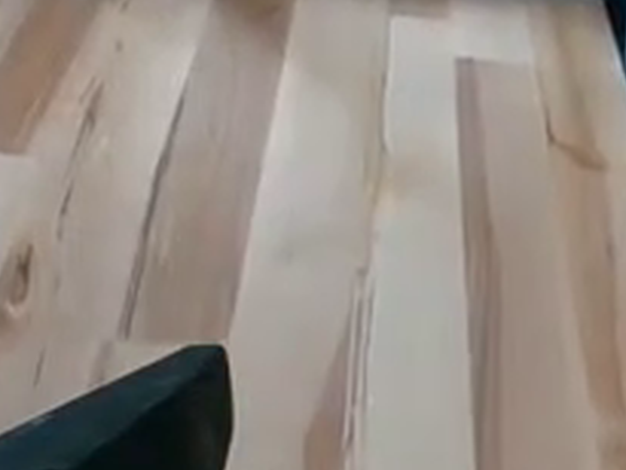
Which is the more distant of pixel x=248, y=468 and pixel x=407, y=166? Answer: Pixel x=407, y=166, by depth.
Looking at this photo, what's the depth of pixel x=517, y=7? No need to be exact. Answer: Close to 58cm.
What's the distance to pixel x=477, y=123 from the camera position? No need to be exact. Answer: Estimated at 49cm.
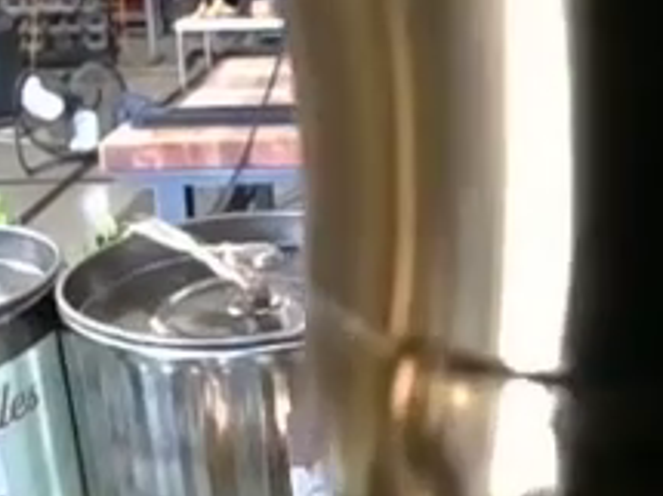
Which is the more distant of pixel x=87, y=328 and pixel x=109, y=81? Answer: Pixel x=109, y=81, by depth.
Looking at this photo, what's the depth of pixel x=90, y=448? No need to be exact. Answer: Close to 19cm.
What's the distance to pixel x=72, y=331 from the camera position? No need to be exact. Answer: Estimated at 18cm.
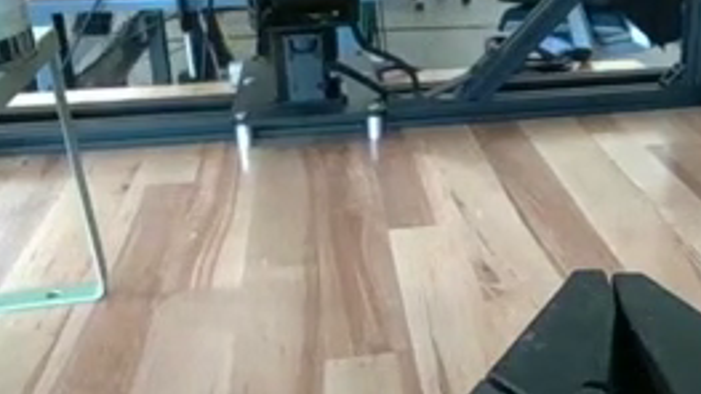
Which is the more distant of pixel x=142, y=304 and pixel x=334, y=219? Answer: Pixel x=334, y=219, by depth.
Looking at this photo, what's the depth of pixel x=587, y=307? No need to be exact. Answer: Close to 9cm.
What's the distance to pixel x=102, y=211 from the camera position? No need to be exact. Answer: Estimated at 64cm.
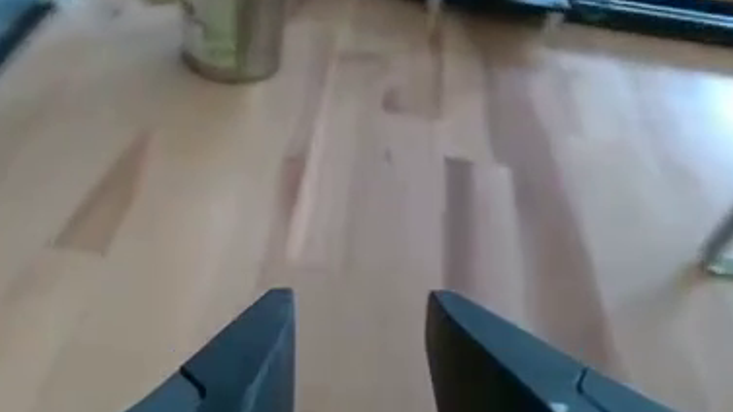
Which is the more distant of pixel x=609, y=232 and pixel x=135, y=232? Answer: Pixel x=609, y=232, by depth.
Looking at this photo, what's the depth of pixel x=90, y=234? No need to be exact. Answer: Close to 33cm.
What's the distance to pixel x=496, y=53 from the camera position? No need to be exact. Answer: Estimated at 53cm.
